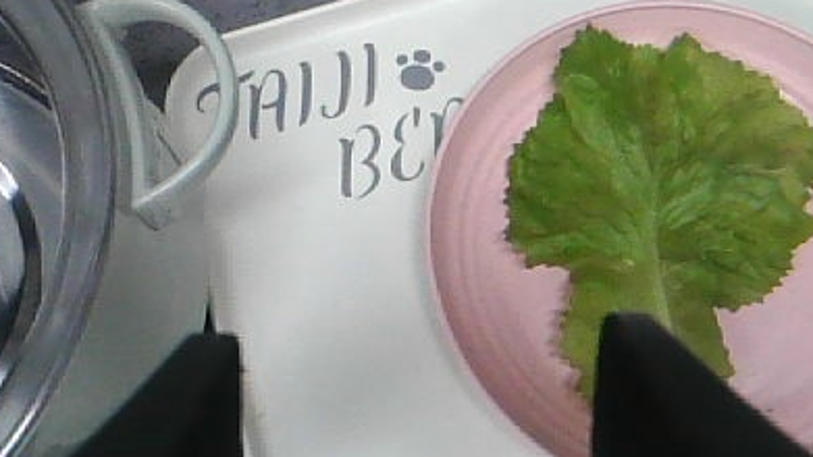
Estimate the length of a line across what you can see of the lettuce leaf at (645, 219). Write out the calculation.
Physical span ≈ 11.2 cm
Opposite edges: (513, 152), (774, 285)
Span in pixels = √((774 − 513)² + (285 − 152)²) = 293 px
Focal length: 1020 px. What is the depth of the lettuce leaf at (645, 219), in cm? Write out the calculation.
Depth = focal length × physical span ÷ span in pixels = 1020 × 11.2 ÷ 293 = 39.0 cm
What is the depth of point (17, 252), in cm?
38.0
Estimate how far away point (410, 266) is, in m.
0.407
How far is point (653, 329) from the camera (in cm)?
11.2
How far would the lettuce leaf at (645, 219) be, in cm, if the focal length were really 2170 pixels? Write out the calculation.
Depth = focal length × physical span ÷ span in pixels = 2170 × 11.2 ÷ 293 = 82.9 cm
